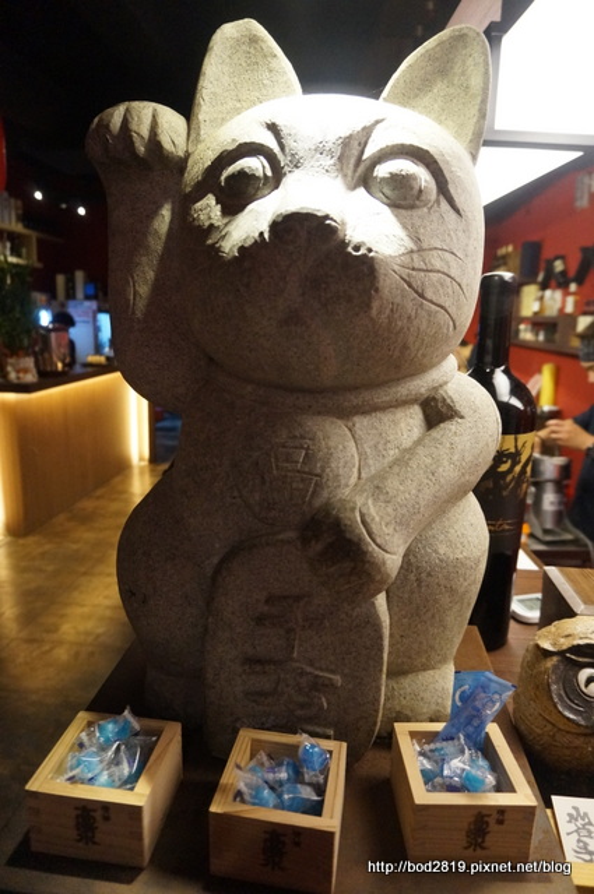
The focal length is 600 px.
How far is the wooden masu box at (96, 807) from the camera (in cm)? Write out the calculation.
Endpoints: (101, 713), (101, 863)
True size ≈ 11.4 cm
Size in the image = 863 - 713 = 150 px
Distance = focal length · true size / size in the image = 600 · 11.4 / 150 = 45.6 cm
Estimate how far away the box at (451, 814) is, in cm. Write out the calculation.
Endpoints: (393, 793), (534, 793)
True size ≈ 10.9 cm
Size in the image = 534 - 393 = 141 px
Distance = focal length · true size / size in the image = 600 · 10.9 / 141 = 46.4 cm
